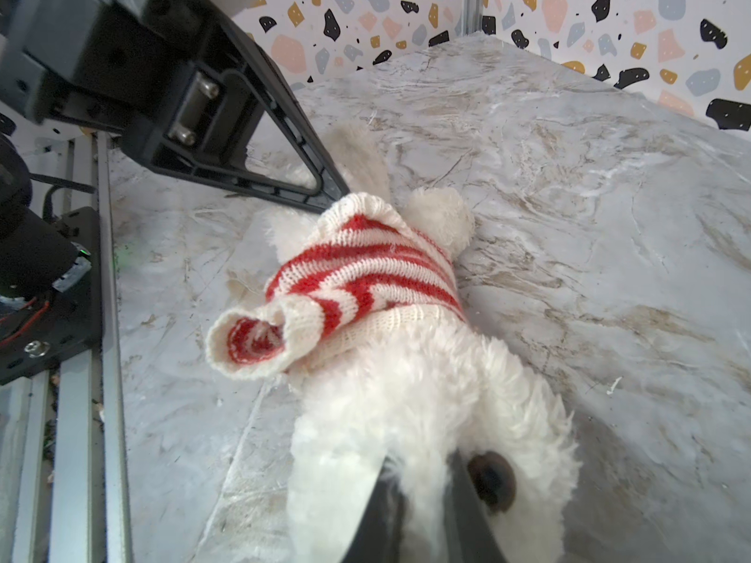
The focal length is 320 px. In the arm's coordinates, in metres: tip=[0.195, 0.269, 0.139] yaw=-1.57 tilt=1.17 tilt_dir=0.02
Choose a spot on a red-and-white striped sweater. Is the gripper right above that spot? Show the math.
Red-and-white striped sweater: at (370, 263)
Where the gripper would land: (419, 458)
Error right in the image ≈ -0.021 m
Error up in the image ≈ 0.070 m
Image right, in the arm's axes = (cos(yaw), sin(yaw)) = (cos(-1.57), sin(-1.57)) = (0.001, -1.000)
Image up, in the arm's axes = (-sin(yaw), cos(yaw)) = (1.000, 0.001)
Move = error right · image right + error up · image up = -0.021 · (0.001, -1.000) + 0.070 · (1.000, 0.001) = (0.070, 0.021) m
New position = tip + move = (0.195, 0.269) + (0.070, 0.021) = (0.265, 0.290) m
Length of the move = √(0.070² + 0.021²) = 0.073 m
Lined up (within 0.02 m)? 0.073 ≥ 0.02, so no
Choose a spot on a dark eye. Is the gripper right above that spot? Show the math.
Dark eye: at (492, 479)
Where the gripper would land: (419, 458)
Error right in the image ≈ 0.021 m
Error up in the image ≈ -0.005 m
Image right, in the arm's axes = (cos(yaw), sin(yaw)) = (cos(-1.57), sin(-1.57)) = (0.001, -1.000)
Image up, in the arm's axes = (-sin(yaw), cos(yaw)) = (1.000, 0.001)
Move = error right · image right + error up · image up = 0.021 · (0.001, -1.000) + (-0.005) · (1.000, 0.001) = (-0.005, -0.021) m
New position = tip + move = (0.195, 0.269) + (-0.005, -0.021) = (0.190, 0.248) m
Length of the move = √((-0.005)² + (-0.021)²) = 0.022 m
Lined up (within 0.02 m)? 0.022 ≥ 0.02, so no
